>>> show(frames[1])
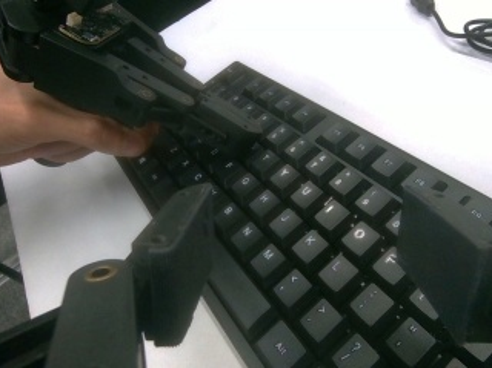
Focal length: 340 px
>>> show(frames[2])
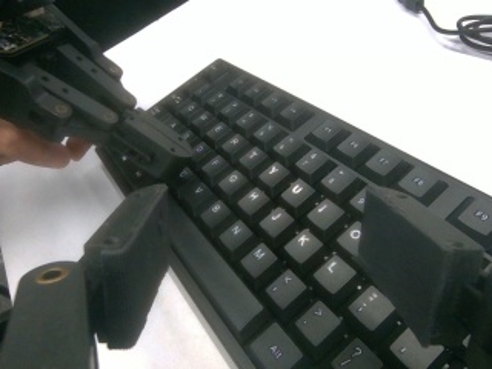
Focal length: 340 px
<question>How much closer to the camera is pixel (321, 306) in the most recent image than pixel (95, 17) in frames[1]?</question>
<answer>5.2 cm</answer>
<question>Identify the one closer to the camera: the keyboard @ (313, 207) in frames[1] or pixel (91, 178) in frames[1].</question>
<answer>the keyboard @ (313, 207) in frames[1]</answer>
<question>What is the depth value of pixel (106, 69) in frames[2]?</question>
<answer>19.4 cm</answer>
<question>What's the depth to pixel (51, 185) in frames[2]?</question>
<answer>26.4 cm</answer>
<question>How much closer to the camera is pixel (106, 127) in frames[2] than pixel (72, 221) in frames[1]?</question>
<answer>8.7 cm</answer>
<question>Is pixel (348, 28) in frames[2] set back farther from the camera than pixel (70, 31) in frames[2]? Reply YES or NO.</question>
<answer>YES</answer>
